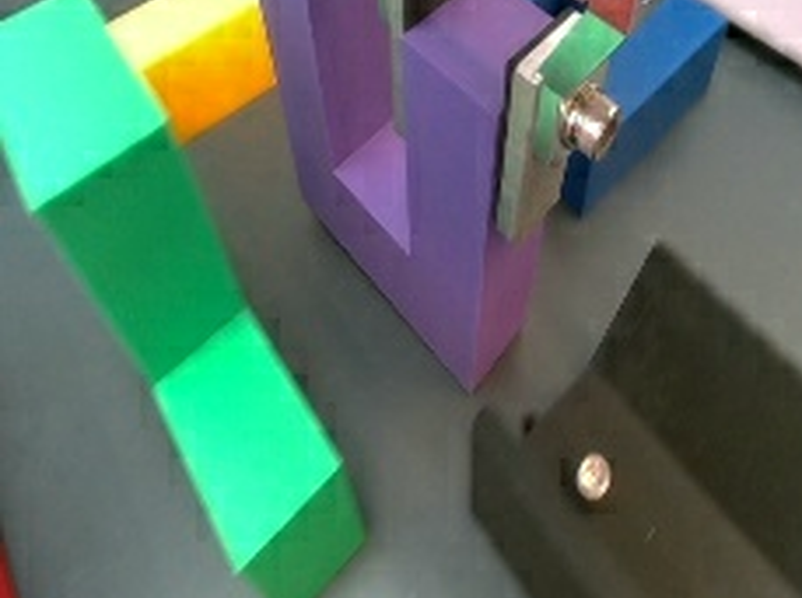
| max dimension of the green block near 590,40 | 1.9cm |
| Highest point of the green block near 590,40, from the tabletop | 10.6cm |
